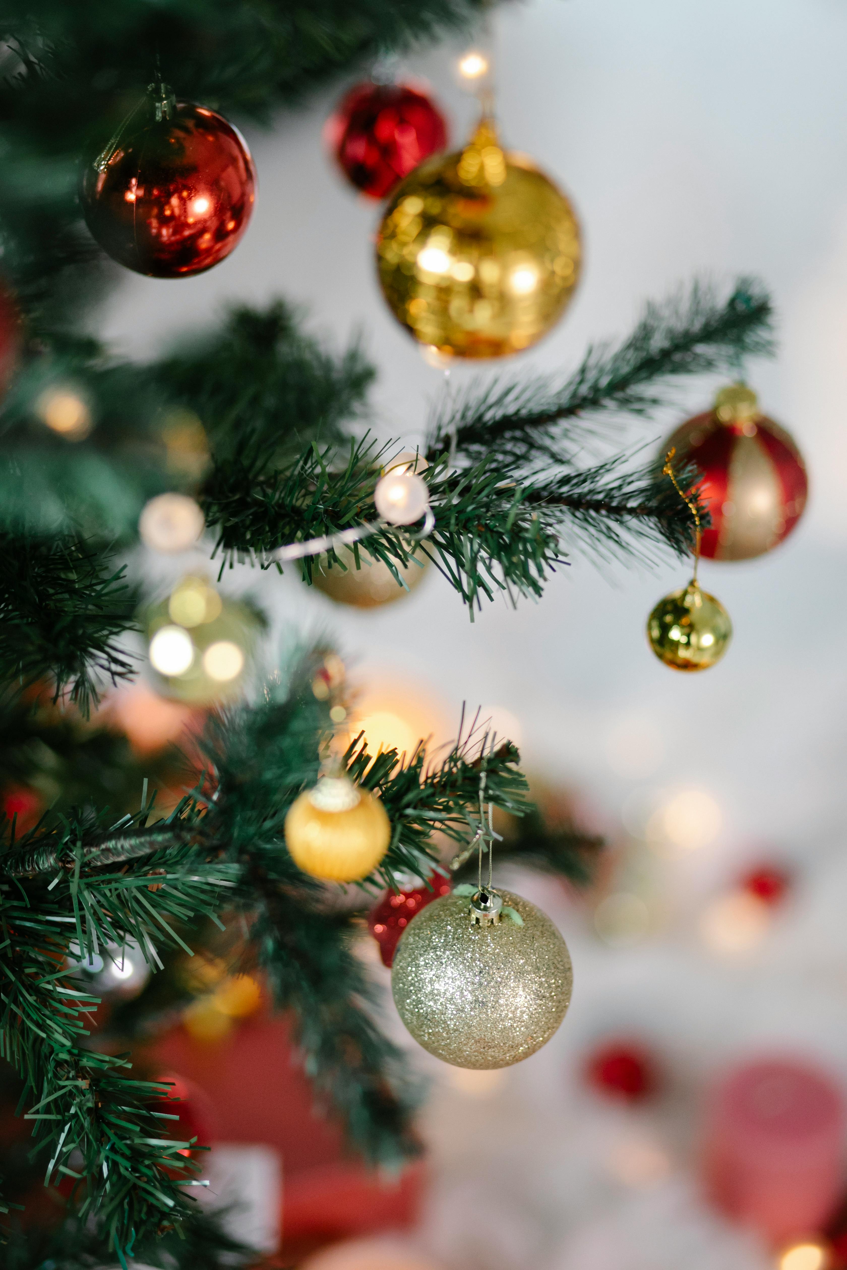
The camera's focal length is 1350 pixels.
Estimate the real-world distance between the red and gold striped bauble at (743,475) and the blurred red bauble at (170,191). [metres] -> About 0.240 m, straight-line.
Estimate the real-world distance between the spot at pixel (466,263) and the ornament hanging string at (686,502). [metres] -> About 0.139 m, straight-line.
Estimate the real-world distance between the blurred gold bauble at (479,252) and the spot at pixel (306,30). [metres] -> About 0.145 m, straight-line.
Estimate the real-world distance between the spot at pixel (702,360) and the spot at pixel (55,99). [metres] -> About 0.271 m, straight-line.
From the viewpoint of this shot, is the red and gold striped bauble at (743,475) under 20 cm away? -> No
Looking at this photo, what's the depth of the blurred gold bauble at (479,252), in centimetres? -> Depth: 50.7 cm.
